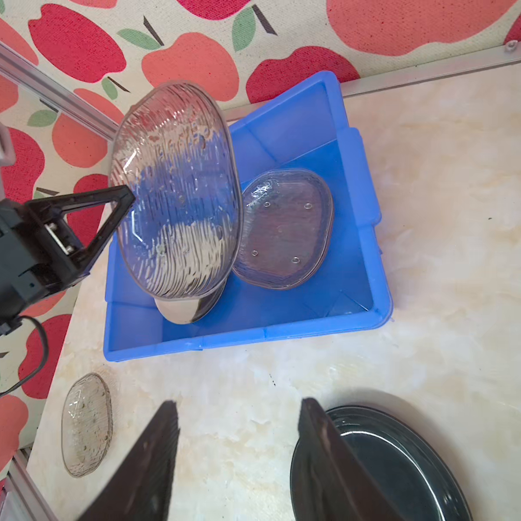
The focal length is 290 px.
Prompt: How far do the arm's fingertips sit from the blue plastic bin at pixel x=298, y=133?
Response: Looks like 33.7 centimeters.

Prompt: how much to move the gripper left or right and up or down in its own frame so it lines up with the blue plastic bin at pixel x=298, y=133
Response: The gripper should go 8.1 centimeters to the right and 4.5 centimeters up.

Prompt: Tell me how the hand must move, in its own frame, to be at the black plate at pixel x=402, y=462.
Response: In the end effector's frame, the offset from the fingertips to the black plate at pixel x=402, y=462 is 14.9 centimeters to the right, 18.8 centimeters down and 8.9 centimeters forward.

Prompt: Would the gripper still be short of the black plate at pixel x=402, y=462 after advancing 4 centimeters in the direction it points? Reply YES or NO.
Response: YES

